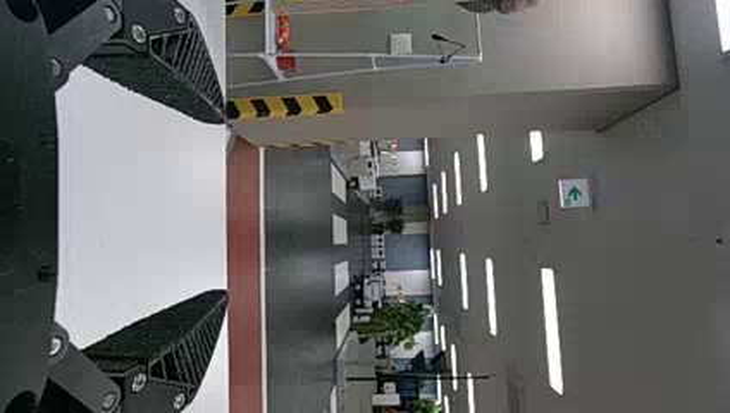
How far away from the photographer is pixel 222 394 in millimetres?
546

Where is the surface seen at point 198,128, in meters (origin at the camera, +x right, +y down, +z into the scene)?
(-0.238, -0.106, 0.516)

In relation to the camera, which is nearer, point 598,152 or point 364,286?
point 598,152

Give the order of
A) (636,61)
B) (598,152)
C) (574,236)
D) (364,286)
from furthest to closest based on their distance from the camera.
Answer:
(364,286), (574,236), (598,152), (636,61)

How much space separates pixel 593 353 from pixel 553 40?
257.5 centimetres

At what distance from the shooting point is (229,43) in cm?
227.0

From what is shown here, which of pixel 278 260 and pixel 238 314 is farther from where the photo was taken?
pixel 278 260

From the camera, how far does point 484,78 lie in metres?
2.16

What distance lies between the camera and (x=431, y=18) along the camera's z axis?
7.351 feet

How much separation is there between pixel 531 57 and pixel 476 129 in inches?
27.99

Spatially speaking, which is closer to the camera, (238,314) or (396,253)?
(238,314)

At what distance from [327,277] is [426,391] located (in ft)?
21.83

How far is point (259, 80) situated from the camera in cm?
221.8

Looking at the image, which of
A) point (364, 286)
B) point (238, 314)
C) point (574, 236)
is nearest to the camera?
point (238, 314)

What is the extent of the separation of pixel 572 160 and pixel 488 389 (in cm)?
494.8

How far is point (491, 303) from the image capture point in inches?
242.58

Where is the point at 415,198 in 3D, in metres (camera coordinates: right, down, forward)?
(1.219, -0.166, 10.117)

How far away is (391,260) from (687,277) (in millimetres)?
8123

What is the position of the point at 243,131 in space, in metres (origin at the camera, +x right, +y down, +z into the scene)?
(-0.895, -0.517, 2.631)

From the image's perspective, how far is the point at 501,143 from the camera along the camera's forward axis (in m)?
5.42

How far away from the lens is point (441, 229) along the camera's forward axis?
8935mm

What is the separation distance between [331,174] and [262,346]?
4.00m

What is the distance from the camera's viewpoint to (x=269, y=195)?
3.33m
